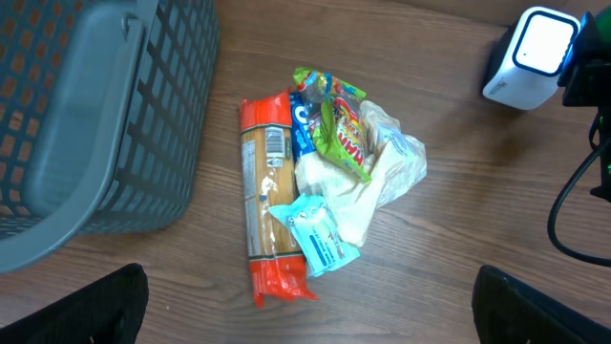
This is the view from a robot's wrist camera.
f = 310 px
Assuming the axes x right, y down, z forward, what is the location of the small blue packet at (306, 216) in m relative to the camera?
(0.000, 0.055, 0.391)
